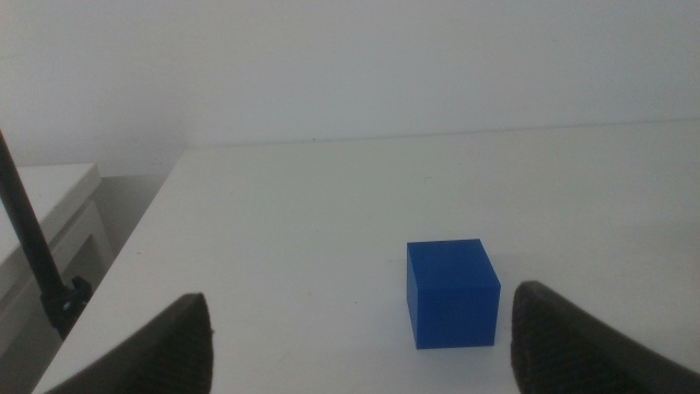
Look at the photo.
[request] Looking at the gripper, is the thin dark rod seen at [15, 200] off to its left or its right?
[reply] The lateral correction needed for the thin dark rod seen at [15, 200] is to the left.
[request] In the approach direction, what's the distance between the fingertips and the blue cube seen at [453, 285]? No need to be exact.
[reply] The blue cube seen at [453, 285] lies ahead of the gripper tips, along the gripper axis, by 155mm.
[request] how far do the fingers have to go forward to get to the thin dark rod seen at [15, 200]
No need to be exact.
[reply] For the fingertips to be even with the thin dark rod seen at [15, 200], the arm must advance 262mm.
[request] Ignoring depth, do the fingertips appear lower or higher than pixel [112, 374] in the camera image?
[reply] The fingertips are higher in the camera image.
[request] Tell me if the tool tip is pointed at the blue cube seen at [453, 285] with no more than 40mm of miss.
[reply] No
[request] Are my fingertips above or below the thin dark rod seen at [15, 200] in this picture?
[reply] In the picture, the fingertips are below the thin dark rod seen at [15, 200].
